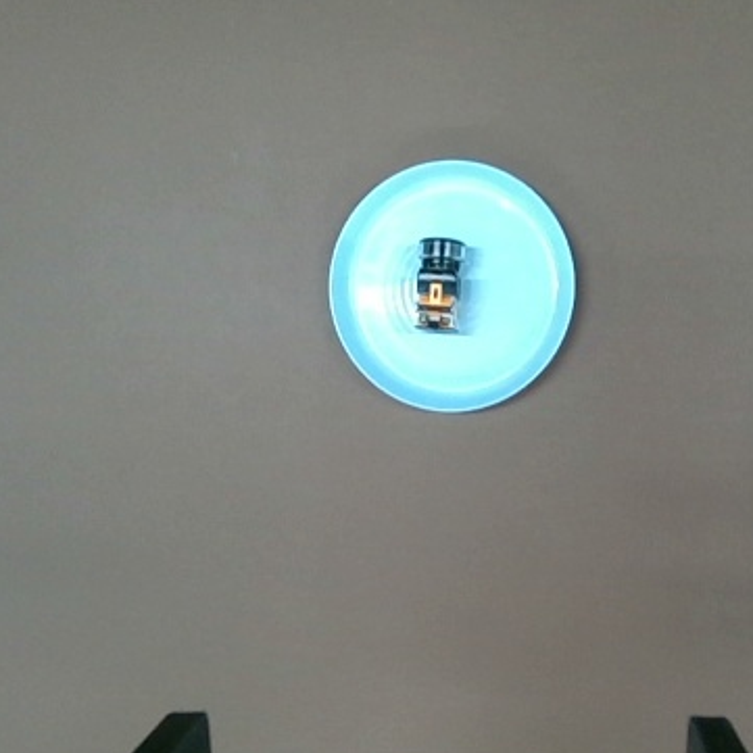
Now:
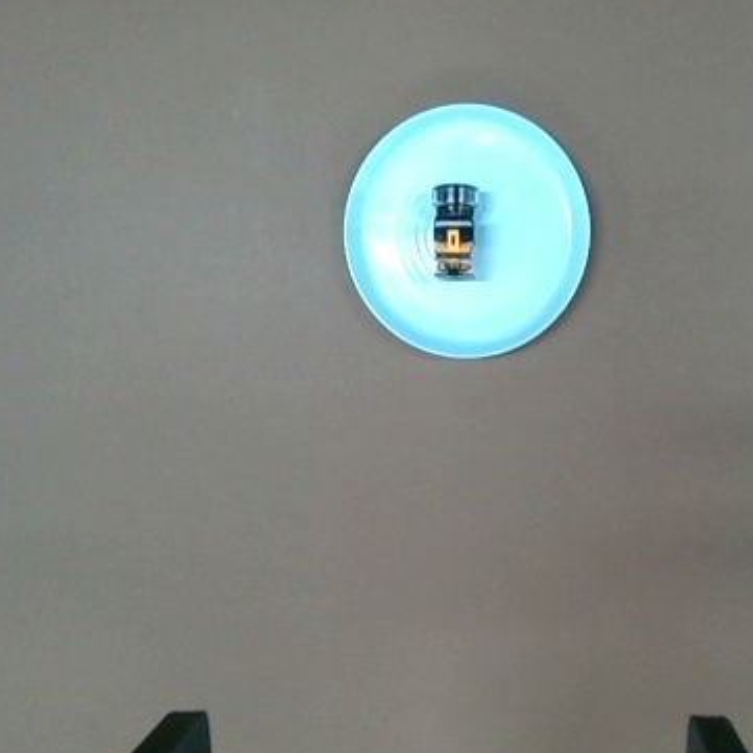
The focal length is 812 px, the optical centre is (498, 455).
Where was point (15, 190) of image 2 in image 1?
[14, 218]
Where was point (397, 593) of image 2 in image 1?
[359, 645]
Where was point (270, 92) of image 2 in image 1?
[268, 138]
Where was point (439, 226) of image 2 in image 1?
[422, 279]
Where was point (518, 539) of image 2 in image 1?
[485, 598]
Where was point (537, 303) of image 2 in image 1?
[517, 361]
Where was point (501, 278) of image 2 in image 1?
[483, 334]
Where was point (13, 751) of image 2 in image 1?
out of view
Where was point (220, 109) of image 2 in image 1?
[218, 152]
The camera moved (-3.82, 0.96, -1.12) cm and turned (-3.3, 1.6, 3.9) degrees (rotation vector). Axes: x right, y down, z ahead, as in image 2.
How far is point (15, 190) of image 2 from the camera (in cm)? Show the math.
Match in image 1: (14, 218)
Lens distortion: small
With the camera's turn undone = (14, 218) rotated by (3.3, -1.6, -3.9) degrees = (-44, 197)
Disparity in x = -44 - 15 = -59 px
Pixels from centre = -44 - 498 = -542 px
Depth = (focal length * move right - pixels from centre * move ahead) / disparity = (812 * (-3.82) - (-542) * (-1.12)) / (-59) = (-3101.84 - 607.04) / (-59) = -3708.88 / (-59) = 62.9 cm
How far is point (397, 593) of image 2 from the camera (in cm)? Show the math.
Match in image 1: (359, 645)
Lens distortion: small
With the camera's turn undone = (359, 645) rotated by (3.3, -1.6, -3.9) degrees = (349, 607)
Disparity in x = 349 - 397 = -48 px
Pixels from centre = 349 - 498 = -149 px
Depth = (focal length * move right - pixels from centre * move ahead) / disparity = (812 * (-3.82) - (-149) * (-1.12)) / (-48) = (-3101.84 - 166.88) / (-48) = -3268.72 / (-48) = 68.1 cm
